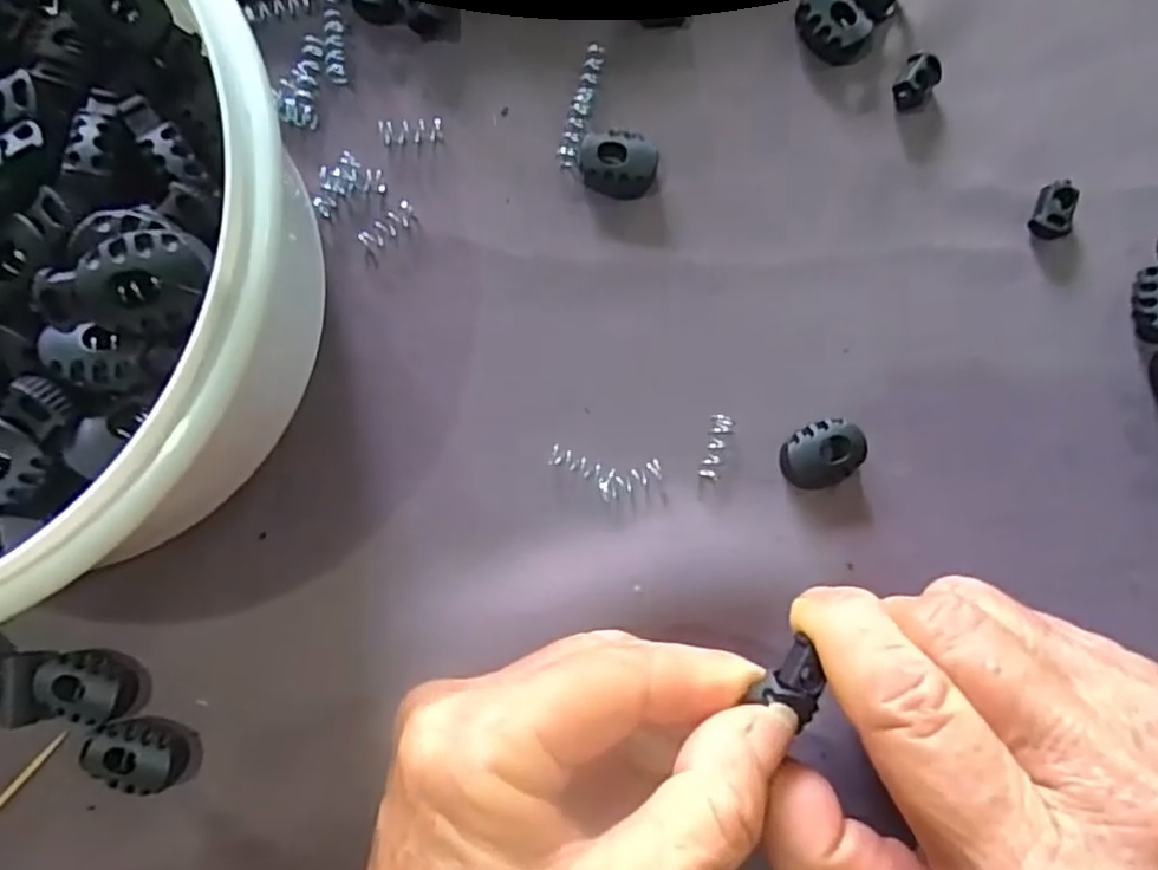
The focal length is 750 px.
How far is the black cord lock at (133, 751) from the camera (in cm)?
19.5
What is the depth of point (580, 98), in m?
0.213
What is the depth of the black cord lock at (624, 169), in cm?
21.1
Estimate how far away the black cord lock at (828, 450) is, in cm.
20.4
